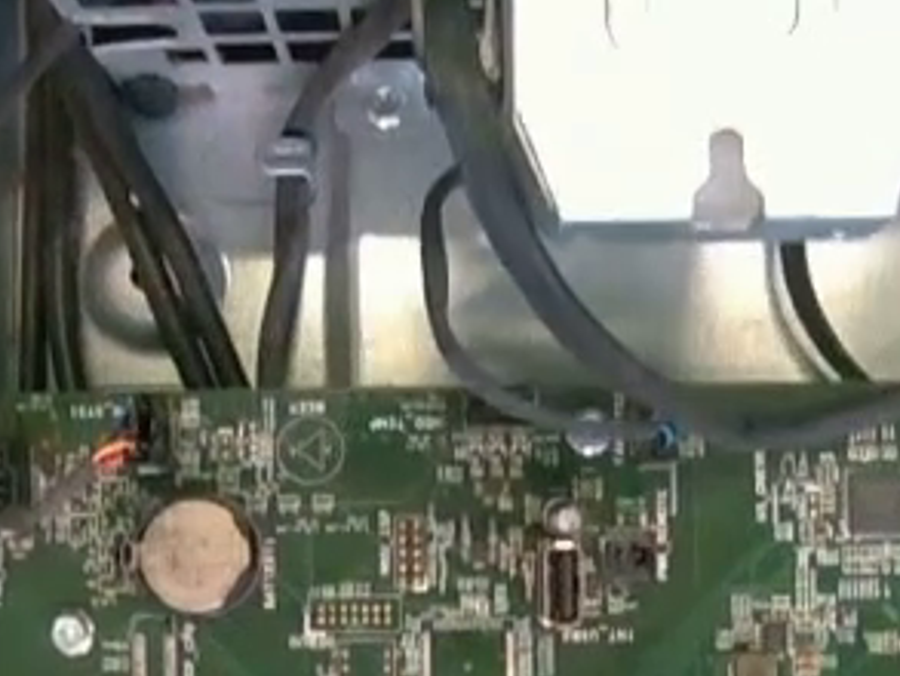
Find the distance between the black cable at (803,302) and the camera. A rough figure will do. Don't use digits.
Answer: Two hundred twenty-three millimetres.
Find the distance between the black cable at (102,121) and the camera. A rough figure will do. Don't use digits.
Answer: Two hundred thirty millimetres.
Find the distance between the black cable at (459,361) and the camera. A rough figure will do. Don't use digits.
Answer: Two hundred seventeen millimetres.
